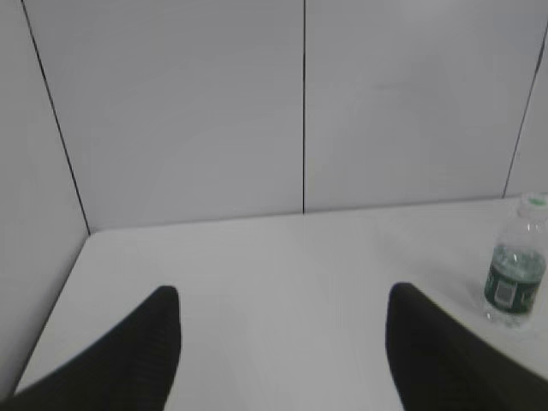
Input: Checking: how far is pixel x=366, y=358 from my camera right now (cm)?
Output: 49.8 centimeters
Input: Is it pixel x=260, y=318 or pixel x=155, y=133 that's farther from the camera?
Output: pixel x=155, y=133
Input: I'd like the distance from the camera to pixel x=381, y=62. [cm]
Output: 68.3 centimeters
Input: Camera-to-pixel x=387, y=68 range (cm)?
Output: 68.9 centimeters
